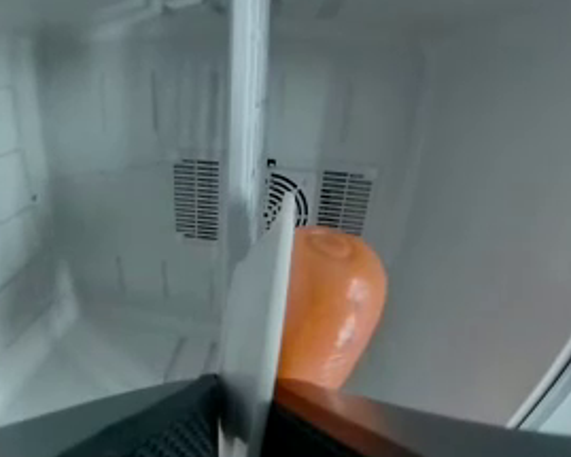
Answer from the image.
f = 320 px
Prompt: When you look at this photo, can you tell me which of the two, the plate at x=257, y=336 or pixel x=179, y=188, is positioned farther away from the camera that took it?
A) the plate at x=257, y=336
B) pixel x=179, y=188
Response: B

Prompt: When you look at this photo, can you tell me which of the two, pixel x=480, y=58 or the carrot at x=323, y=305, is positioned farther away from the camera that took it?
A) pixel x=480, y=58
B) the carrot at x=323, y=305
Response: A

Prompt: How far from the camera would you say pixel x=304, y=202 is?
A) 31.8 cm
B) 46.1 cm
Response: A

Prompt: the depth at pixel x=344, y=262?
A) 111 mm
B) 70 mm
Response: A

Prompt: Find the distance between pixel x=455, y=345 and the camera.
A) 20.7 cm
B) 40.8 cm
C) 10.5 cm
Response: A

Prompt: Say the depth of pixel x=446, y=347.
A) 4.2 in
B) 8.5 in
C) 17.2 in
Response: B

